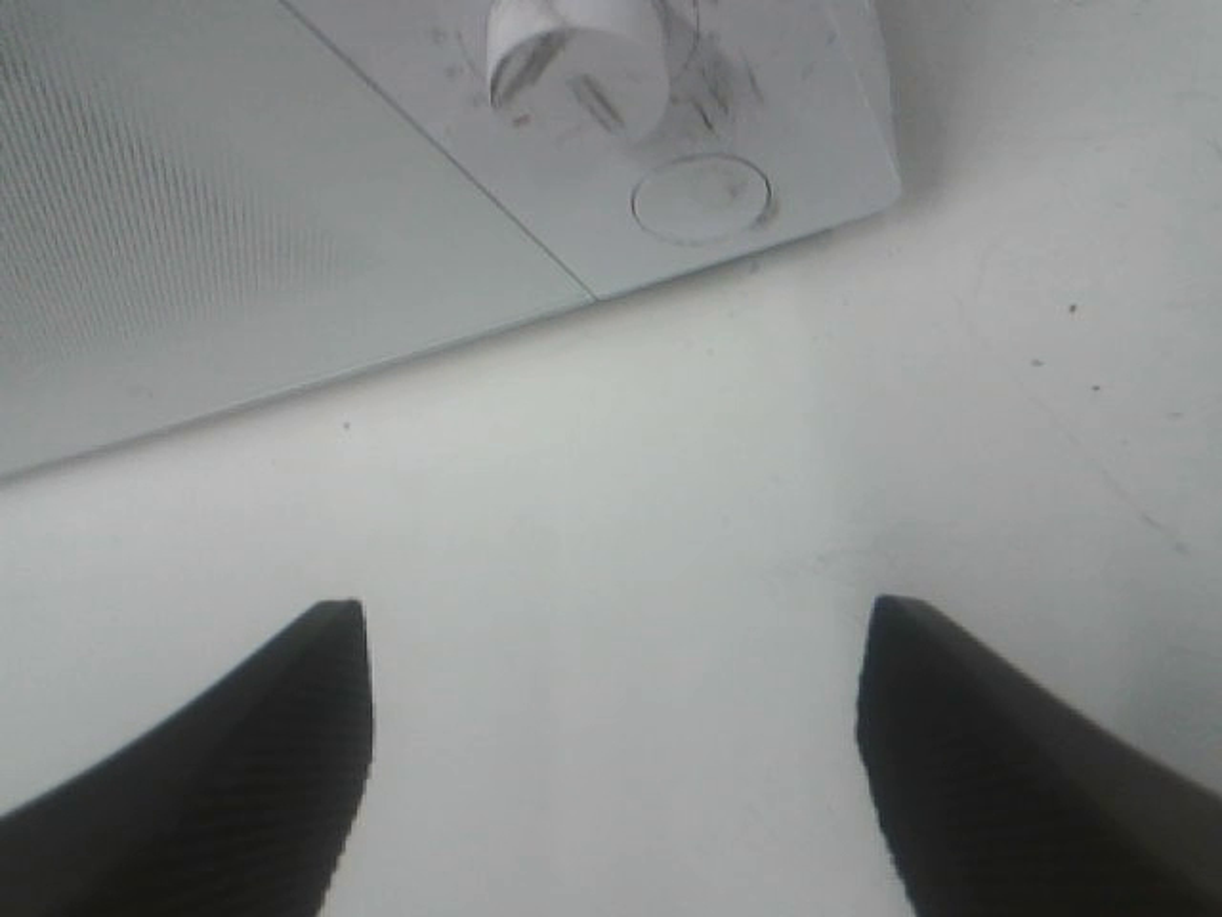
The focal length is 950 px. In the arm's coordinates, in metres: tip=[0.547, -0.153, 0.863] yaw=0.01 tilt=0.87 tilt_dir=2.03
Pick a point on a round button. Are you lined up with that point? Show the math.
Round button: pixel (701, 199)
Spot straight below the gripper: (843, 739)
Offset right in the image ≈ -0.015 m
Offset up in the image ≈ 0.130 m
Image right, in the arm's axes = (cos(yaw), sin(yaw)) = (cos(0.01), sin(0.01)) = (1.000, 0.010)
Image up, in the arm's axes = (-sin(yaw), cos(yaw)) = (-0.010, 1.000)
Move = offset right * image right + offset up * image up = -0.015 * (1.000, 0.010) + 0.130 * (-0.010, 1.000) = (-0.016, 0.130) m
Goal = tip + move = (0.547, -0.153) + (-0.016, 0.130) = (0.531, -0.023) m
Distance to move = sqrt((-0.016)^2 + 0.130^2) = 0.131 m
Lined up (within 0.02 m)? 0.131 >= 0.02, so no
